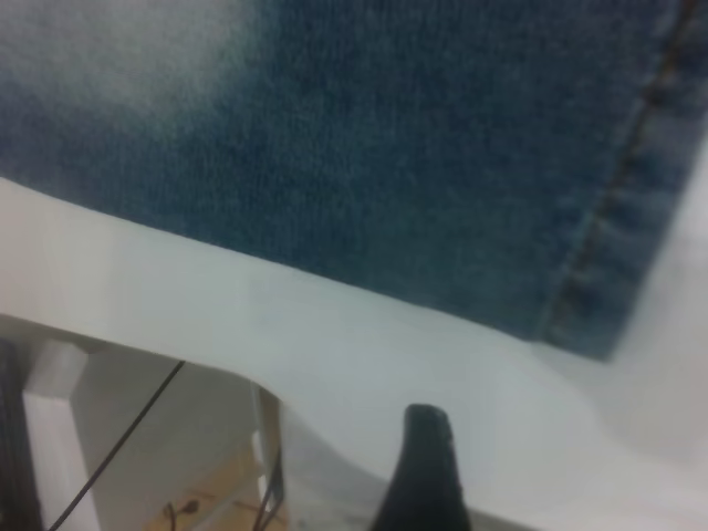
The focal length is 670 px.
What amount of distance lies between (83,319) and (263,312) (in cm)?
10.6

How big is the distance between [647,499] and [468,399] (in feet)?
0.196

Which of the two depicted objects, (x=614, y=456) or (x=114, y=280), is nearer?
(x=614, y=456)

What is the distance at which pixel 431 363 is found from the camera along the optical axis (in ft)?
0.745

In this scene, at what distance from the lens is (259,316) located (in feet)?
0.854

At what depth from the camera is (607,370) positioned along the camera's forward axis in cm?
19.7

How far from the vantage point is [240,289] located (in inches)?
10.28

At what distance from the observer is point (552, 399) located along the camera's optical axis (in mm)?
209

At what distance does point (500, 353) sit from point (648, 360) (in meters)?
0.043

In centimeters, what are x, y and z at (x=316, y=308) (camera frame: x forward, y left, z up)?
(24.5, 1.1, -1.3)

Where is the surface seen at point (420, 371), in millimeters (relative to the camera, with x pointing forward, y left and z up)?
(230, -25, -34)

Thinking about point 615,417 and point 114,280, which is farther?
point 114,280

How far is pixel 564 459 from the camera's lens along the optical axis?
21.3cm

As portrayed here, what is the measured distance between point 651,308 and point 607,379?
26 mm

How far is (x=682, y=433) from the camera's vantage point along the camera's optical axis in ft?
0.628

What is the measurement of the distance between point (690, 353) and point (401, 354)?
89 millimetres

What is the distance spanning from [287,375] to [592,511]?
11.7 centimetres

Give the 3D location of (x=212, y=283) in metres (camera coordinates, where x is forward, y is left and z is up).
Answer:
(0.268, 0.054, -0.005)

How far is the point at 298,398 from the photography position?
0.859ft

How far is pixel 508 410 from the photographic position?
8.57 inches
